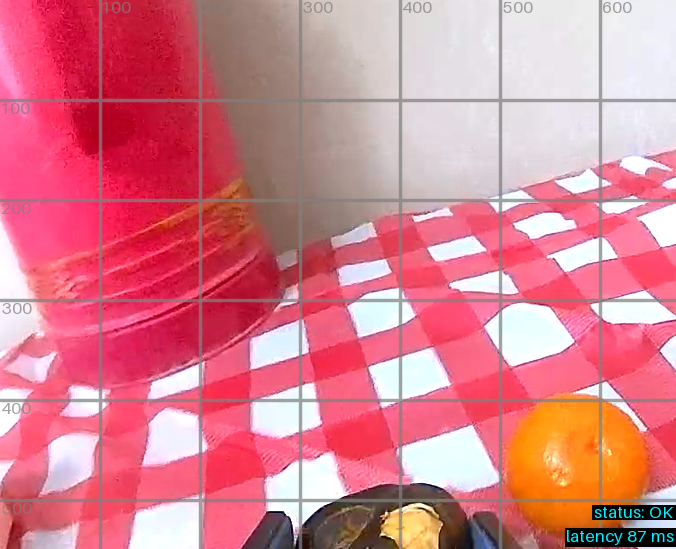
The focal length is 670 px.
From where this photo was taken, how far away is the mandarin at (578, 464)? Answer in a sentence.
The camera depth at the mandarin at (578, 464) is 6.5in.
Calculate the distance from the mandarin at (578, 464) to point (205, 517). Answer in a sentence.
The distance from the mandarin at (578, 464) to point (205, 517) is 5.4in.
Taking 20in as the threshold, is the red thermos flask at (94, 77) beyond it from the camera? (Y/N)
N
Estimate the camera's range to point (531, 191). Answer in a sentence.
In this image, the depth of point (531, 191) is roughly 17.9in.
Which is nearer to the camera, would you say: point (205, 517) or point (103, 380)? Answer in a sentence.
Looking at point (205, 517) and point (103, 380), what sits nearer the lens is point (205, 517).
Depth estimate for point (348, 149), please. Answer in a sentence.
The depth of point (348, 149) is 18.5in.
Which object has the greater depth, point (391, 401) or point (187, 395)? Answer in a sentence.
Between point (391, 401) and point (187, 395), the more distant from the lens is point (187, 395).
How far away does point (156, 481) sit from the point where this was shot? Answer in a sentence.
Along the camera's viewing axis, point (156, 481) is 10.2in out.
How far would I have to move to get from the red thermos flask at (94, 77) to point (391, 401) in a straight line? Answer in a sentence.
As the crow flies, the red thermos flask at (94, 77) to point (391, 401) is 7.7in.
